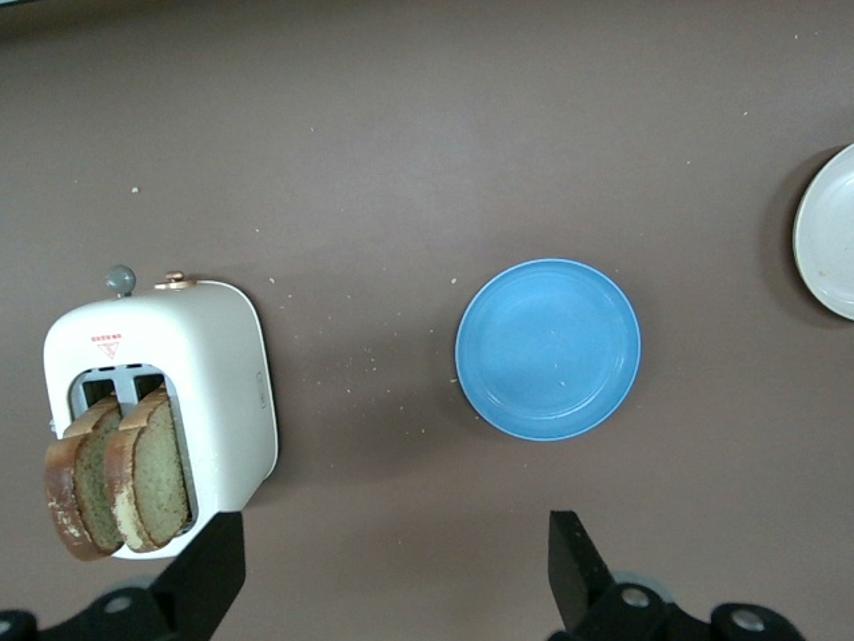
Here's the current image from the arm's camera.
Q1. Turn this photo upside down. Is the gripper then to the right or left of the toaster?
A1. left

Q2. Is a rightward sweep from the image centre the one that risks meeting the toaster?
A2. no

